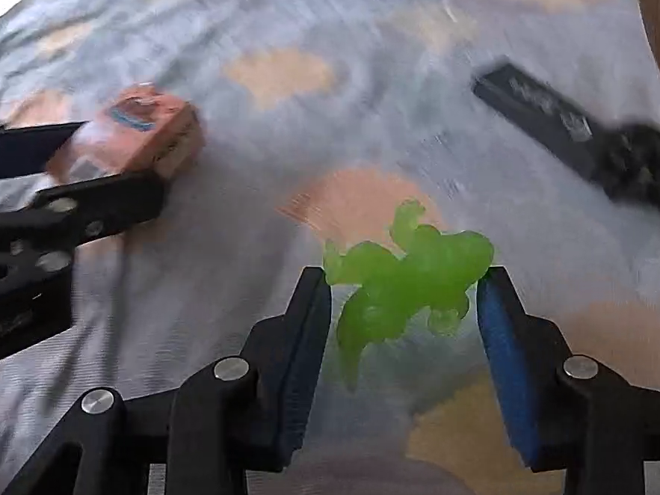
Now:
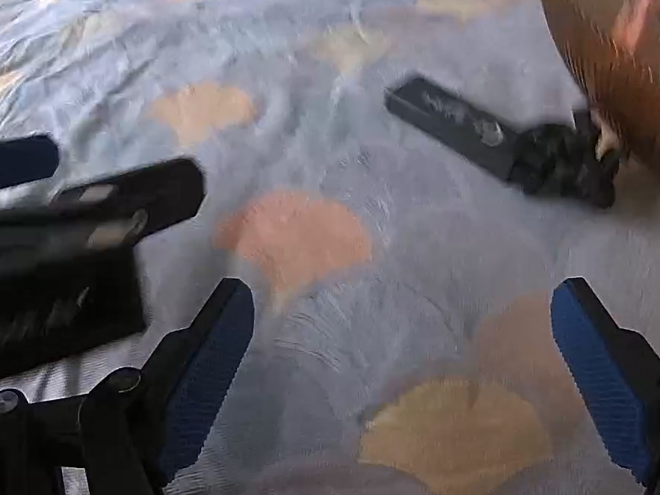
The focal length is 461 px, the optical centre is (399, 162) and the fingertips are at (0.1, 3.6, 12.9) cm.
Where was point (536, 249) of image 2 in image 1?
[613, 255]
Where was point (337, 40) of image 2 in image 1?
[424, 16]
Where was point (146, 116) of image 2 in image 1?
[223, 76]
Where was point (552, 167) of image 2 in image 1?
[636, 171]
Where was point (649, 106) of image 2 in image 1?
out of view
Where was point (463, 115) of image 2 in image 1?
[551, 107]
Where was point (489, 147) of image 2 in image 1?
[575, 143]
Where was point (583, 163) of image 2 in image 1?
out of view
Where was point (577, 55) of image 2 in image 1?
out of view
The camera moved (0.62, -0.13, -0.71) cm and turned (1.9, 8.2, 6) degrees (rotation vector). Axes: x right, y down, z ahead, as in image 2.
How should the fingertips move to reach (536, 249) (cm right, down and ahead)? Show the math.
Same point in image 1: (613, 255)
Lens distortion: too large to triangulate
Depth: about 16.7 cm
Right of the camera: about 5.2 cm
Down from the camera: about 3.3 cm
From the fingertips = (right, down, depth) - fingertips = (5.2, 3.3, 16.7) - (0.1, 3.6, 12.9) = (5.1, -0.3, 3.8) cm
Between the fingers? no
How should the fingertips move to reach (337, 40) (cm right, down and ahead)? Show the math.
Same point in image 1: (424, 16)
Lens distortion: small
Without the rotation = (424, 16) rotated by (-1.9, -8.2, -6) degrees = (344, 34)
Parallax in x = 344 - 337 = 7 px, too small to triangulate
Depth: about 25.9 cm
Right of the camera: about -3.6 cm
Down from the camera: about -7.1 cm
From the fingertips = (right, down, depth) - fingertips = (-3.6, -7.1, 25.9) - (0.1, 3.6, 12.9) = (-3.7, -10.7, 13.0) cm
Between the fingers? no
